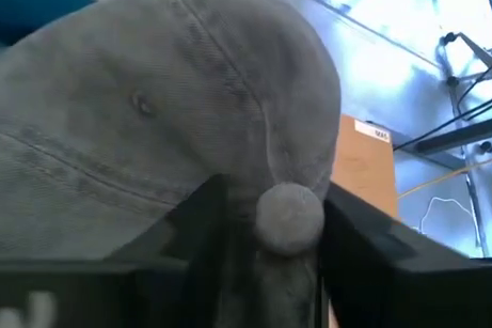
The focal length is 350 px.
Prompt: How far from the tips of my gripper is the top button at [289, 212]? (in inches) Number only.
Response: 1.1

